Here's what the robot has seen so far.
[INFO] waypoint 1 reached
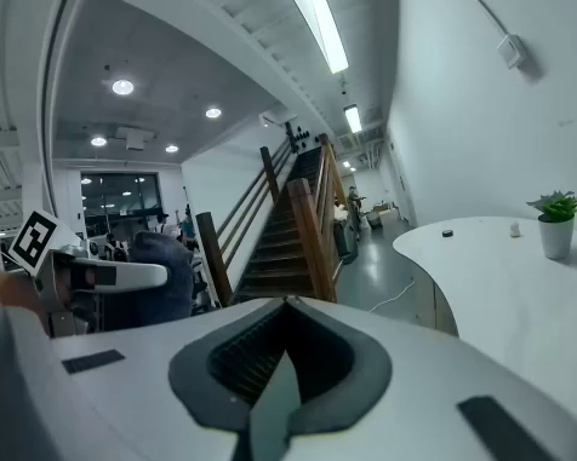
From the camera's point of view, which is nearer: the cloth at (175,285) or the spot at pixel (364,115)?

The cloth at (175,285).

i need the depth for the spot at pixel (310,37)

1.21 metres.

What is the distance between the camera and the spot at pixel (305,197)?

1.53 metres.

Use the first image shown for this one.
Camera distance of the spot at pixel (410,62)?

0.97 metres.

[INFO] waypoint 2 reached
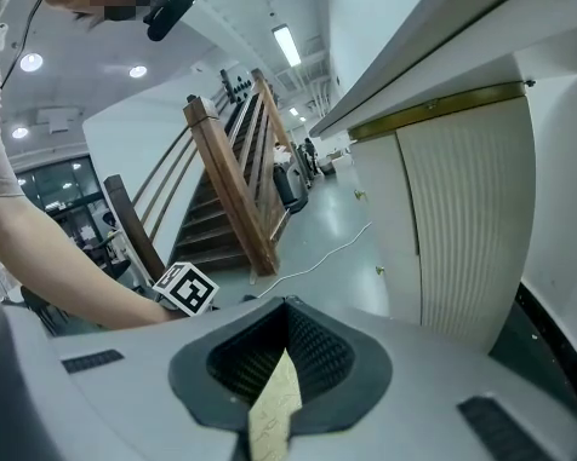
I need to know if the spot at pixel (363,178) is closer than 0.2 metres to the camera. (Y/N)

N.

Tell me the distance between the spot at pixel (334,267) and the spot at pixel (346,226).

0.55 metres.

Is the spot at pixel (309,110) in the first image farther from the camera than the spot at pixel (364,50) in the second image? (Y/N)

Y.

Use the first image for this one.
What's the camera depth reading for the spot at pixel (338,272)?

2.45 metres.

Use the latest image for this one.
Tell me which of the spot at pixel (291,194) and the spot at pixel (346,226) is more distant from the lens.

The spot at pixel (291,194).

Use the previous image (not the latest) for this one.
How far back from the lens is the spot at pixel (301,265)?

2.33 metres.

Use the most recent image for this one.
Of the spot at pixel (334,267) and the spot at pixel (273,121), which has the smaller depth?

The spot at pixel (334,267).

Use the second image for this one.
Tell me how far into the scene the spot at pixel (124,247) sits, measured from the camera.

1.67 metres.

